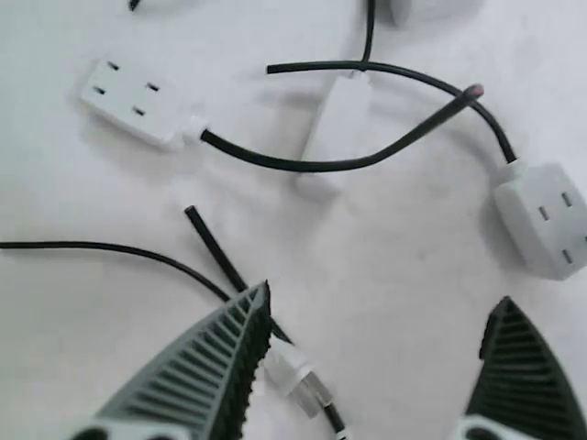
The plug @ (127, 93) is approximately 28 mm in width.
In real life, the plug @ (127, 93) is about 56 mm long.
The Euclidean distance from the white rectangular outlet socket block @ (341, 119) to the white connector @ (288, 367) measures 114 mm.
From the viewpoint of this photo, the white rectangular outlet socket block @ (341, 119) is 178 mm away.
